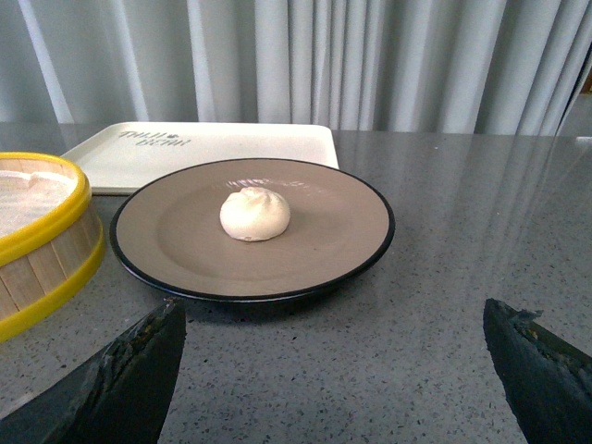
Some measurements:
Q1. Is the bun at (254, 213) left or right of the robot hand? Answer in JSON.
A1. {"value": "left"}

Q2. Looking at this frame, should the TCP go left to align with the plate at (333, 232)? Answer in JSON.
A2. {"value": false}

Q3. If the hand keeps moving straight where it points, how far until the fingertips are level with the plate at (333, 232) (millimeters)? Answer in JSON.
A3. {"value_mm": 195}

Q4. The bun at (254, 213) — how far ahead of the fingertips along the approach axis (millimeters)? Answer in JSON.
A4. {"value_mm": 183}

